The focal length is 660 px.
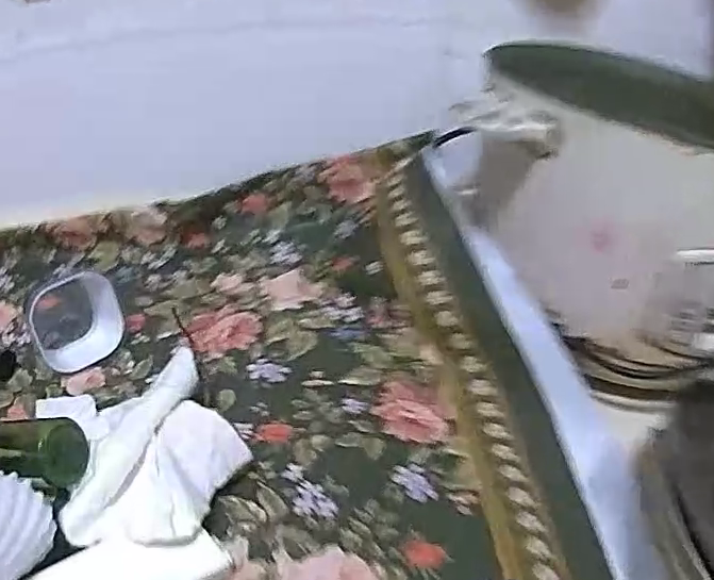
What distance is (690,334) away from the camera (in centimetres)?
37.9

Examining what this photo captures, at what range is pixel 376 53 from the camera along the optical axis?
0.530 m

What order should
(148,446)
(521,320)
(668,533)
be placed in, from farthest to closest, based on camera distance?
(521,320) > (148,446) > (668,533)

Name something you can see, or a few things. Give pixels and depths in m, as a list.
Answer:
- white rice cooker (646, 212): 0.351 m

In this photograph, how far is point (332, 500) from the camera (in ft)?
1.118

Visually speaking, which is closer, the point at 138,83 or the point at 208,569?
the point at 208,569

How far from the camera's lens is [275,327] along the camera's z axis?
47.5 cm

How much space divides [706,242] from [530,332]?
0.424ft

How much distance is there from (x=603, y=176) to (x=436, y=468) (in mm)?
194

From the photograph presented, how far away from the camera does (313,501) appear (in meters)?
0.340

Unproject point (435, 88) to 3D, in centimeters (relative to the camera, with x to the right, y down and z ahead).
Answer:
(7.4, -17.6, 55.4)

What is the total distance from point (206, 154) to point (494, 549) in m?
0.396

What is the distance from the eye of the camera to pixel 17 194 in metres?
0.534

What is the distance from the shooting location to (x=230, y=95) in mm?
529

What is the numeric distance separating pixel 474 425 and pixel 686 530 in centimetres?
16.3

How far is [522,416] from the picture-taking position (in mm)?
395

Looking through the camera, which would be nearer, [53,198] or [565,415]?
[565,415]

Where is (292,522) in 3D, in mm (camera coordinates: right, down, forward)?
(-32, 121, 327)
